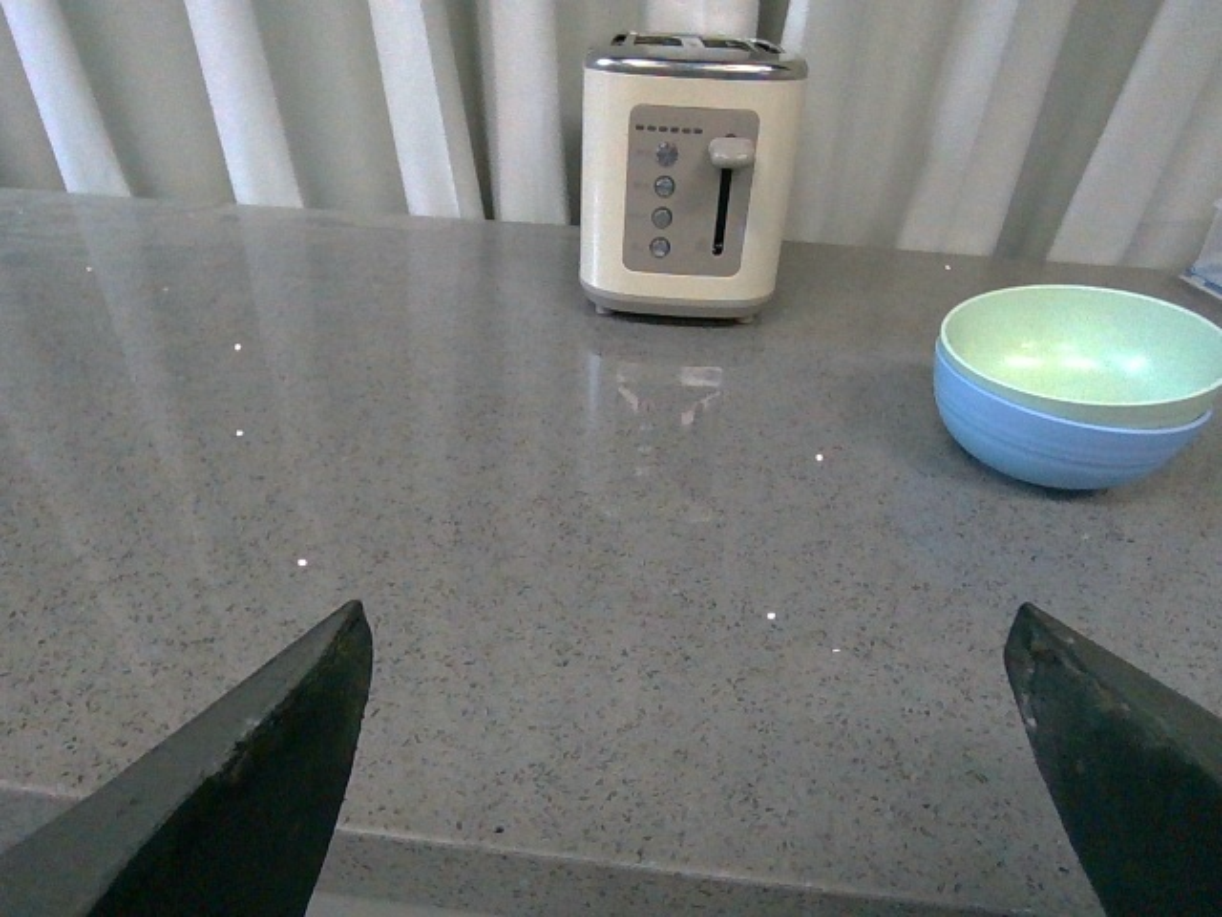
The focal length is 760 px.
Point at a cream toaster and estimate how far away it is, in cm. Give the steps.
Pixel: (690, 115)
Edge pixels: (583, 170), (791, 181)
Apparent size = √((791 - 583)² + (181 - 170)²) = 208 px
Actual size ≈ 14.6 cm
Distance = focal length × actual size / apparent size = 760 × 14.6 / 208 = 53.3 cm
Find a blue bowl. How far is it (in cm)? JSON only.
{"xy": [1045, 449], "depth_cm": 37.6}
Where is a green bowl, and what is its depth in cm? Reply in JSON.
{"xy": [1089, 354], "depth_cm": 45.2}
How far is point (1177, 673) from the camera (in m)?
0.301
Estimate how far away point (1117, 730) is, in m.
0.081
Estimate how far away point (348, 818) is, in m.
0.241
